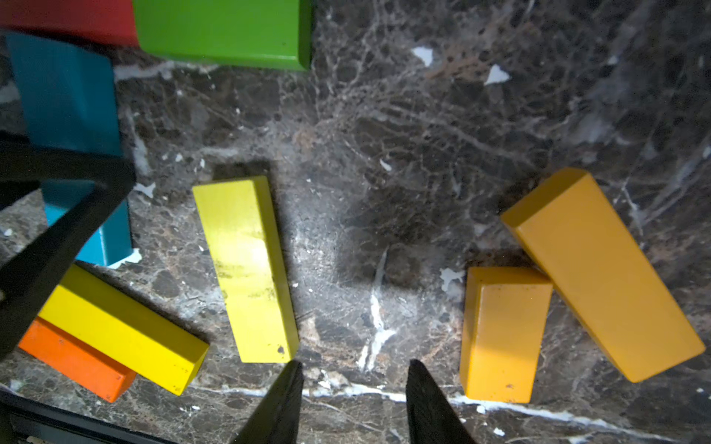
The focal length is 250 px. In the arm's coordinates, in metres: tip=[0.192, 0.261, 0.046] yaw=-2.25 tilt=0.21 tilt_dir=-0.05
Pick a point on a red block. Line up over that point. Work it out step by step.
Red block: at (97, 20)
Spot straight below the gripper: (362, 307)
Offset right in the image ≈ -0.096 m
Offset up in the image ≈ 0.115 m
Image right, in the arm's axes = (cos(yaw), sin(yaw)) = (cos(-2.25), sin(-2.25)) = (-0.628, -0.778)
Image up, in the arm's axes = (-sin(yaw), cos(yaw)) = (0.778, -0.628)
Move = offset right × image right + offset up × image up = -0.096 × (-0.628, -0.778) + 0.115 × (0.778, -0.628) = (0.150, 0.002) m
Target = tip + move = (0.192, 0.261) + (0.150, 0.002) = (0.342, 0.263) m
Distance to move = √(0.150² + 0.002²) = 0.150 m
Lined up before moving (within 0.02 m)? 0.150 ≥ 0.02, so no
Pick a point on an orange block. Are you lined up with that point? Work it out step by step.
Orange block: at (507, 301)
Spot straight below the gripper: (362, 307)
Offset right in the image ≈ 0.062 m
Offset up in the image ≈ 0.018 m
Image right, in the arm's axes = (cos(yaw), sin(yaw)) = (cos(-2.25), sin(-2.25)) = (-0.628, -0.778)
Image up, in the arm's axes = (-sin(yaw), cos(yaw)) = (0.778, -0.628)
Move = offset right × image right + offset up × image up = 0.062 × (-0.628, -0.778) + 0.018 × (0.778, -0.628) = (-0.025, -0.060) m
Target = tip + move = (0.192, 0.261) + (-0.025, -0.060) = (0.167, 0.201) m
Distance to move = √((-0.025)² + (-0.060)²) = 0.065 m
Lined up (within 0.02 m)? 0.065 ≥ 0.02, so no
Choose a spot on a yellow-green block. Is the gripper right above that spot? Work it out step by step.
Yellow-green block: at (87, 309)
Spot straight below the gripper: (362, 307)
Offset right in the image ≈ -0.147 m
Offset up in the image ≈ -0.004 m
Image right, in the arm's axes = (cos(yaw), sin(yaw)) = (cos(-2.25), sin(-2.25)) = (-0.628, -0.778)
Image up, in the arm's axes = (-sin(yaw), cos(yaw)) = (0.778, -0.628)
Move = offset right × image right + offset up × image up = -0.147 × (-0.628, -0.778) + (-0.004) × (0.778, -0.628) = (0.089, 0.117) m
Target = tip + move = (0.192, 0.261) + (0.089, 0.117) = (0.281, 0.378) m
Distance to move = √(0.089² + 0.117²) = 0.147 m
Lined up (within 0.02 m)? 0.147 ≥ 0.02, so no
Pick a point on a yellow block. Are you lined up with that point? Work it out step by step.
Yellow block: at (235, 208)
Spot straight below the gripper: (362, 307)
Offset right in the image ≈ -0.054 m
Offset up in the image ≈ 0.051 m
Image right, in the arm's axes = (cos(yaw), sin(yaw)) = (cos(-2.25), sin(-2.25)) = (-0.628, -0.778)
Image up, in the arm's axes = (-sin(yaw), cos(yaw)) = (0.778, -0.628)
Move = offset right × image right + offset up × image up = -0.054 × (-0.628, -0.778) + 0.051 × (0.778, -0.628) = (0.074, 0.010) m
Target = tip + move = (0.192, 0.261) + (0.074, 0.010) = (0.266, 0.271) m
Distance to move = √(0.074² + 0.010²) = 0.075 m
Lined up (within 0.02 m)? 0.075 ≥ 0.02, so no
